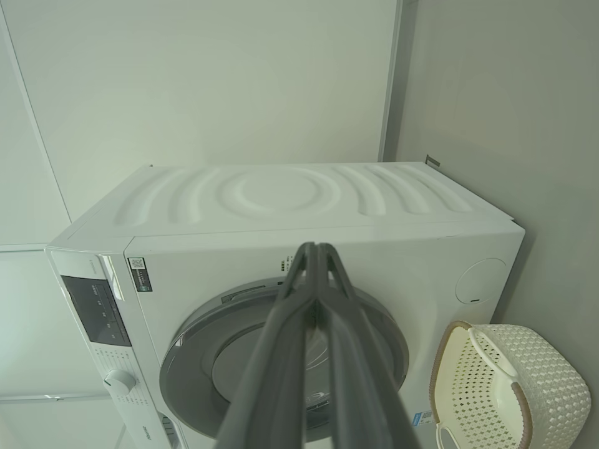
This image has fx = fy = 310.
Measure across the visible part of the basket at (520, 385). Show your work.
True size: about 27.7 cm
Edge pixels: (430, 385), (586, 385)
Size in pixels = 586 - 430 = 156 px
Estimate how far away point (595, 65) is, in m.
0.428
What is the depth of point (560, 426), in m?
0.403
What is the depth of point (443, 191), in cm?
64.6
